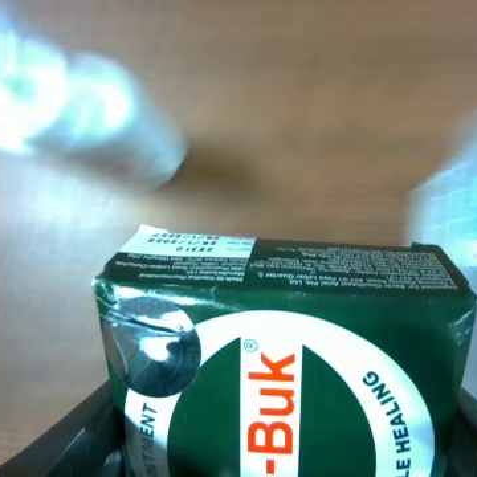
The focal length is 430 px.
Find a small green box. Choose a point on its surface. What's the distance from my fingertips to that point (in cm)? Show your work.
Where the fingertips would meet: at (278, 391), depth ≈ 9.5 cm
Small green box: at (286, 343), depth ≈ 6.5 cm
Ahead = object depth − fingertip depth = 6.5 − 9.5 = -3.0 cm
Right of the fingertips ≈ 0.2 cm
Down from the fingertips ≈ -1.8 cm
Distance = √(ahead² + right² + down²) = √((-3.0)² + 0.2² + (-1.8)²) = 3.5 cm
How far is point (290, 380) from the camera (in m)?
0.07
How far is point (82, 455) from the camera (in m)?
0.06
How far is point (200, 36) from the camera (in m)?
0.27
